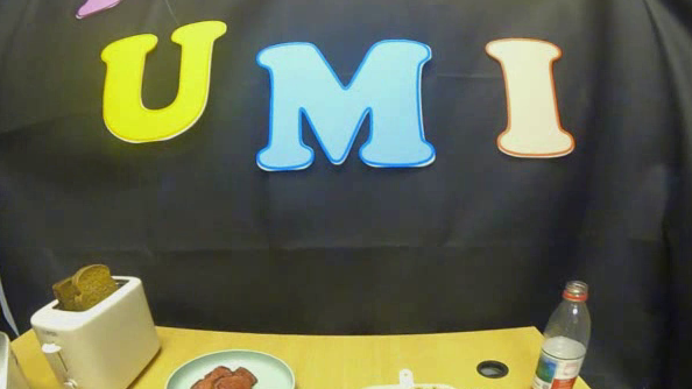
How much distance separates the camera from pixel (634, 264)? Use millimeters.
585 millimeters.

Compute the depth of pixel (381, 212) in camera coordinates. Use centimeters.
70.6 centimeters.

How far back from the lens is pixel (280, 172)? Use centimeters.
71.1 centimeters.

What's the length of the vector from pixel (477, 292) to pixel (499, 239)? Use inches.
5.3 inches.

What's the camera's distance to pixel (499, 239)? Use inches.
27.4 inches.

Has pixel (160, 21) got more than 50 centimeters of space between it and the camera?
Yes.

